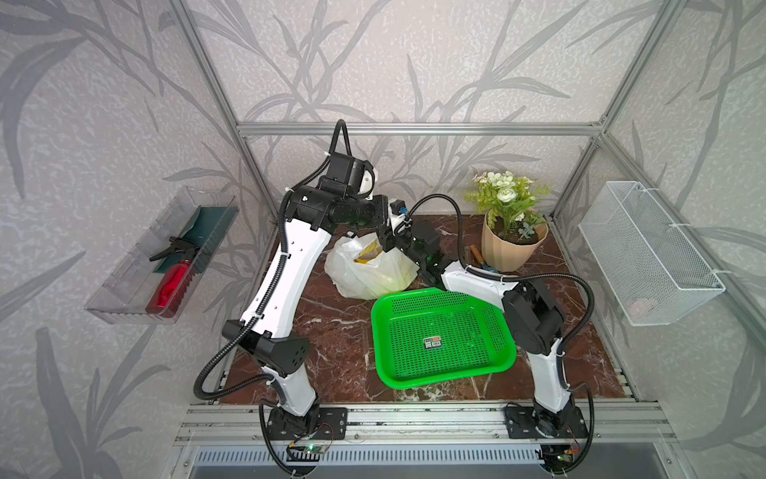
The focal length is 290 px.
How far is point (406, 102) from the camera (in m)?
0.917
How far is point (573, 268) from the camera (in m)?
1.107
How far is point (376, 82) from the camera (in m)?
0.870
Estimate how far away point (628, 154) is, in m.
0.879
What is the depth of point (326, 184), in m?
0.522
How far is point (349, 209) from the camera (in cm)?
55.1
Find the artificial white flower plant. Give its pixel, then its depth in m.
(507, 199), 0.857 m
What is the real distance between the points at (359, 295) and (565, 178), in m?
0.900
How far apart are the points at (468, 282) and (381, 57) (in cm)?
66.0
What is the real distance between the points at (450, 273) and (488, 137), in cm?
58.2
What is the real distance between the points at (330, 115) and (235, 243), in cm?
53.6
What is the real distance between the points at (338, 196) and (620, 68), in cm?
89.9
